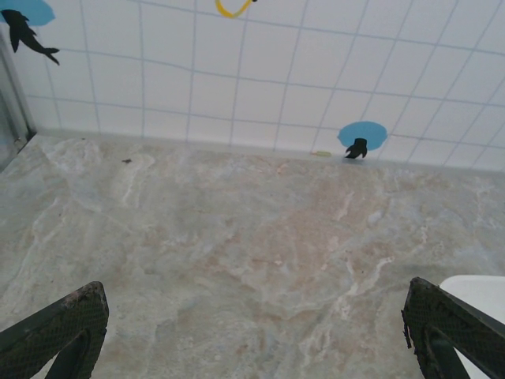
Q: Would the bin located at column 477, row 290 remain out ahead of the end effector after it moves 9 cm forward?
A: yes
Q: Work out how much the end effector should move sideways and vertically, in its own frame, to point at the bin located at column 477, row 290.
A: 21.9 cm to the right, then 15.1 cm down
